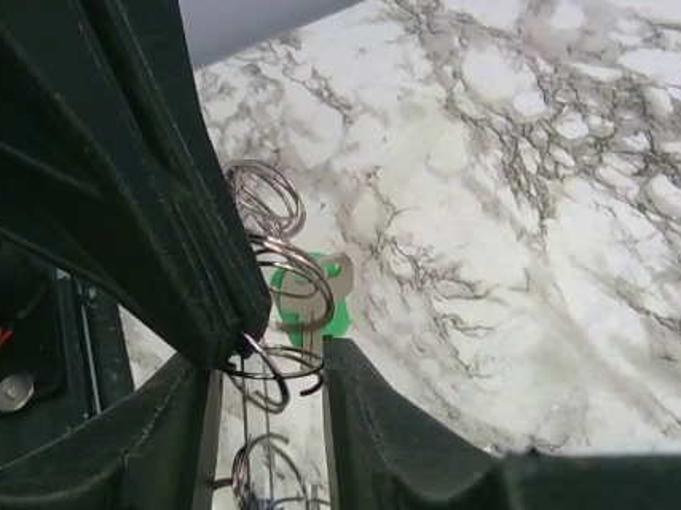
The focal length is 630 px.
The distance between the lens and the point at (166,494) is 0.077m.
Of the point at (190,389) and the point at (389,133), nearest the camera position is the point at (190,389).
The range from the camera to the point at (370,255) is 0.431m.
